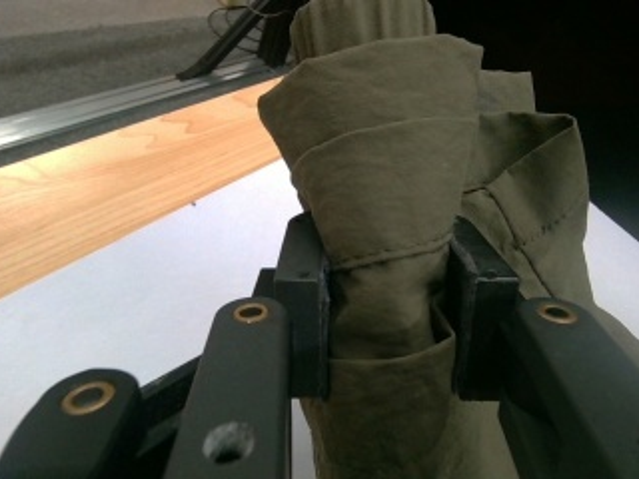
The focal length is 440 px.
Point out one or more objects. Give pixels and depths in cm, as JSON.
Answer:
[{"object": "cloth", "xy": [378, 200], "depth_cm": 8.4}]

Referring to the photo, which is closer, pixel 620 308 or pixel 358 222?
pixel 358 222

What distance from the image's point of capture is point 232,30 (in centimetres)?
142.2

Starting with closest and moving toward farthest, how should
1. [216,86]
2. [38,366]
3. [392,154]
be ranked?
[392,154] → [38,366] → [216,86]

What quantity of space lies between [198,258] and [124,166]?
110mm

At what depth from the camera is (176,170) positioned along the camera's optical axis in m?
0.356

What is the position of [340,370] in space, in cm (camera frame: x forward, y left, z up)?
(8.4, -0.4, -2.5)

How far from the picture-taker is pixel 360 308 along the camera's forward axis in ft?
0.284

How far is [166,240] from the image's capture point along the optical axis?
295 millimetres

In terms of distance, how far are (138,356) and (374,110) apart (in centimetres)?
22.0

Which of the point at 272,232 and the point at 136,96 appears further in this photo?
the point at 136,96

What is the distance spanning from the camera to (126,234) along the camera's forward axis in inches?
12.19

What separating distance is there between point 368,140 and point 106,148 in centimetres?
32.2

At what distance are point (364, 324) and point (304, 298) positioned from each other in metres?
0.015

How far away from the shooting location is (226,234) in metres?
0.314

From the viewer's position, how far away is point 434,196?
0.281 ft

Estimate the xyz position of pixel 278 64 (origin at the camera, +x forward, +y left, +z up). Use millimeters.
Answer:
(1620, 152, 652)

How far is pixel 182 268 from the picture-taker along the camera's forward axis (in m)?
0.288
